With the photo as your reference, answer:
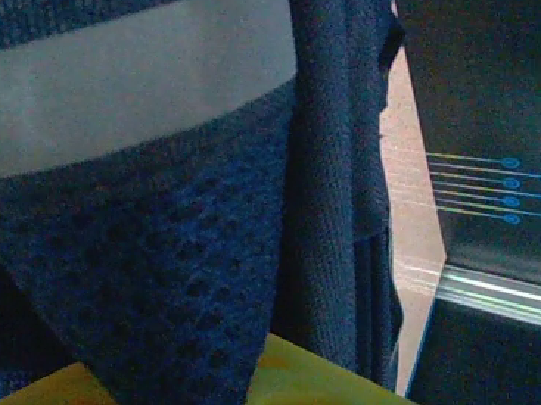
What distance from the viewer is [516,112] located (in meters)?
0.568

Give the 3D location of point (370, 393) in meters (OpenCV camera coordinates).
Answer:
(0.012, 0.023, 0.073)

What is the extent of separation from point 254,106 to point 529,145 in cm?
59.6

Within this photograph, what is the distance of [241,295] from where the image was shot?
0.063 metres

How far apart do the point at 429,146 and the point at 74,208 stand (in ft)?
2.094

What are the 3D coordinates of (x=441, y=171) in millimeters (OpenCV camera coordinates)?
(195, -37, 691)

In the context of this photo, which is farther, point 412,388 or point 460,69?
point 412,388

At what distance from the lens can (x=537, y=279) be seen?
81.5 cm

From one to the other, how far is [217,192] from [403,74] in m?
0.525

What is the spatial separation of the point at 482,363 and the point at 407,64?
461 millimetres

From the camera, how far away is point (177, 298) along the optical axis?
5.8cm

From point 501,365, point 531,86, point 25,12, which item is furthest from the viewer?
point 501,365

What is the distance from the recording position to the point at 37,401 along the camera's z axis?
0.067 meters

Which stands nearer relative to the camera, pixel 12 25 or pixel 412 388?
pixel 12 25

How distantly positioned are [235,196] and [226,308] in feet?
0.039

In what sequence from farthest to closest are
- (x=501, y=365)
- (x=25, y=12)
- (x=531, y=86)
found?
(x=501, y=365) → (x=531, y=86) → (x=25, y=12)

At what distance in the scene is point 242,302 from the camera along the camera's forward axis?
0.208 ft

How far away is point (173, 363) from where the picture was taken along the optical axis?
0.195 ft

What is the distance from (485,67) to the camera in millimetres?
533

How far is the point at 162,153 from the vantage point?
56mm

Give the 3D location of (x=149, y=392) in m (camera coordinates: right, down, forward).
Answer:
(-0.013, 0.020, 0.060)

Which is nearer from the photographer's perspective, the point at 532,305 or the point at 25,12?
the point at 25,12

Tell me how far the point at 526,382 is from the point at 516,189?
0.282 m
